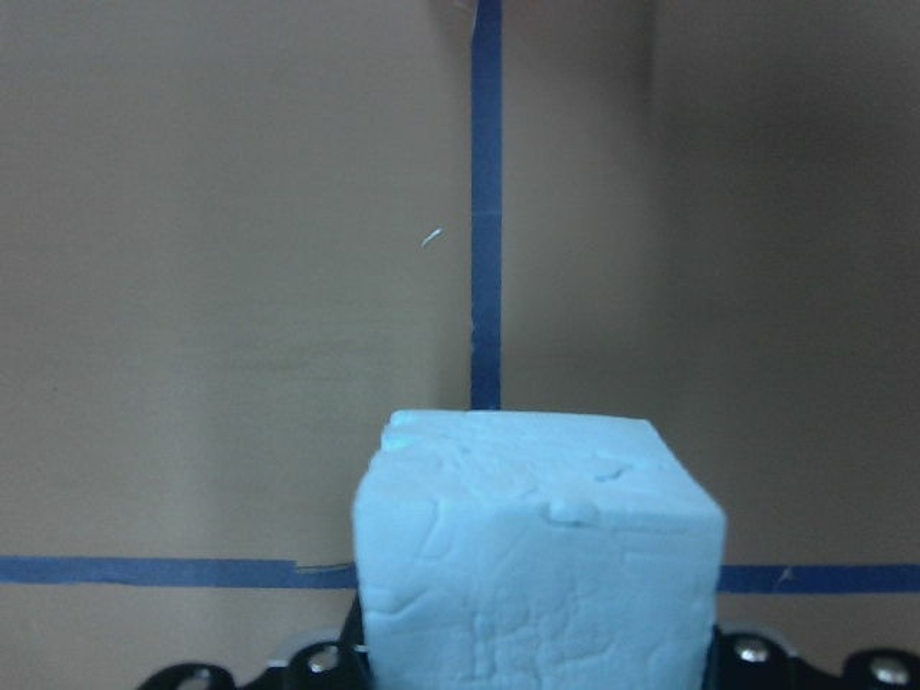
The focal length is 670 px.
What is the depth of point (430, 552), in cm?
10.2
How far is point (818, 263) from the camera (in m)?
0.214
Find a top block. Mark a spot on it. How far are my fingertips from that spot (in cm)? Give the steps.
Where the fingertips would meet: pixel (515, 586), depth: about 16.0 cm
Top block: pixel (538, 549), depth: about 10.2 cm
Ahead = object depth - fingertip depth = 10.2 - 16.0 = -5.8 cm
Right of the fingertips: about -0.1 cm
Down from the fingertips: about -2.6 cm
Distance = sqrt(ahead^2 + right^2 + down^2) = sqrt((-5.8)^2 + (-0.1)^2 + (-2.6)^2) = 6.4 cm
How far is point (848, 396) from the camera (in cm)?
21.7
